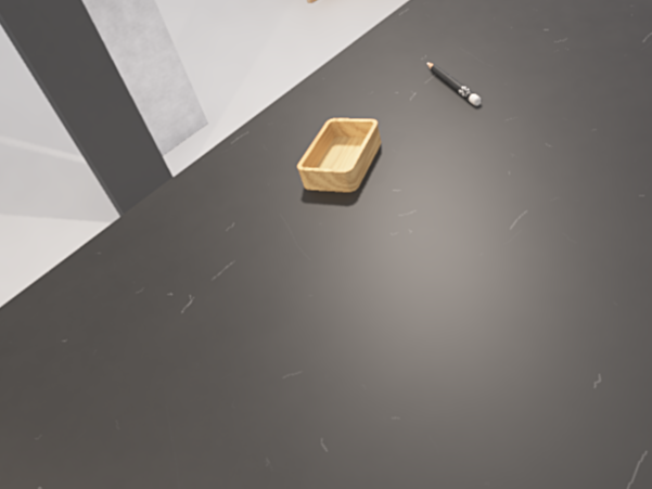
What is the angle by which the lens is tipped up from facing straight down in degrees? 49
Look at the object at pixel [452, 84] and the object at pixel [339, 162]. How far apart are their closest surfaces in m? 0.091
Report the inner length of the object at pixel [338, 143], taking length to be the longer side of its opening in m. 0.068
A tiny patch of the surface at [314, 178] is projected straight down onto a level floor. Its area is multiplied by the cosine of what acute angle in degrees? 90
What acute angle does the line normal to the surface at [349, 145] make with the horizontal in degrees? 90
